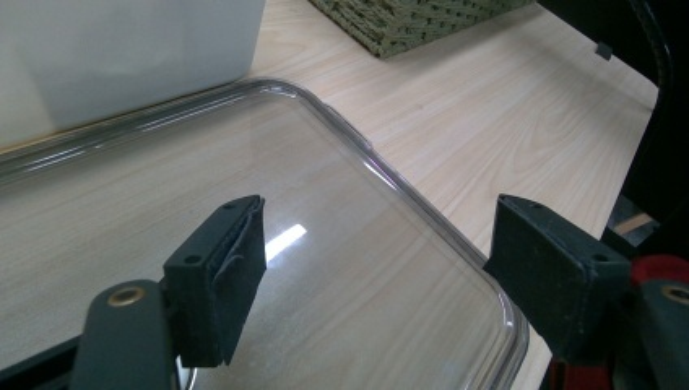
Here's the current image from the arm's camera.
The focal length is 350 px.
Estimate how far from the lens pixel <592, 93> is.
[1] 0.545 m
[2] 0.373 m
2
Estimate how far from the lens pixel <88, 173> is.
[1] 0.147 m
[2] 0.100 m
1
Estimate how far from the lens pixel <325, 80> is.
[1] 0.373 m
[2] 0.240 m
2
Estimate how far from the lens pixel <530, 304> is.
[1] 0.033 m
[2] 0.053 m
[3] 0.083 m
3
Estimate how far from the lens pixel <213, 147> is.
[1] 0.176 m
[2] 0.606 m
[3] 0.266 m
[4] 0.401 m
1
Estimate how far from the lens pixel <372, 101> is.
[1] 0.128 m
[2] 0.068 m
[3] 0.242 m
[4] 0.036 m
3
